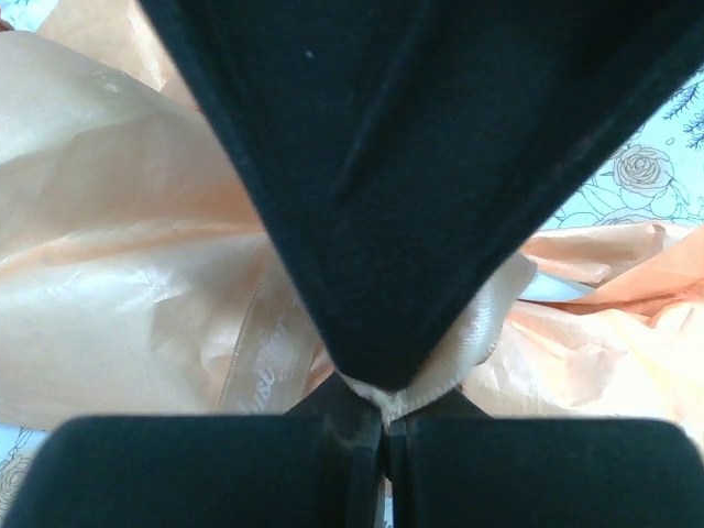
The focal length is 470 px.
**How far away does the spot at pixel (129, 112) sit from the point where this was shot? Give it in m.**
Around 0.160m

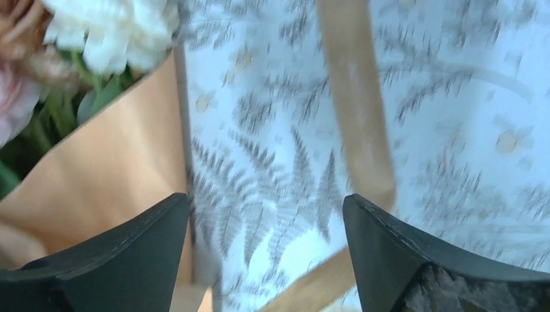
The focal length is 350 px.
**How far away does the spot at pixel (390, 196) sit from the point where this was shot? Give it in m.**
Around 0.206m

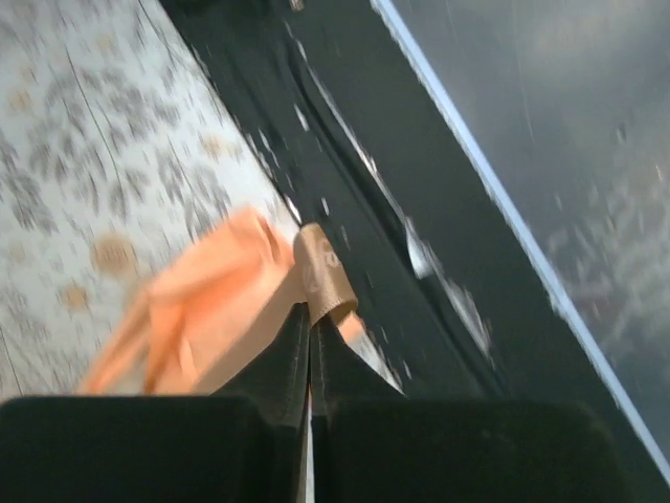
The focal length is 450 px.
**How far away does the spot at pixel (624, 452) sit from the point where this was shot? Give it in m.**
Around 0.312m

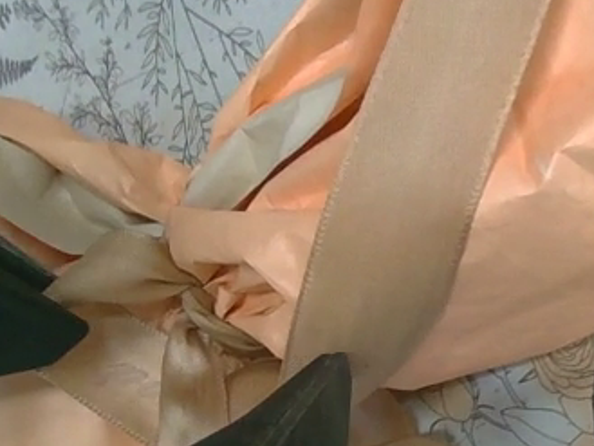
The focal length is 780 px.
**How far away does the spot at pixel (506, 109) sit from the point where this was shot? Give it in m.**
Around 0.133m

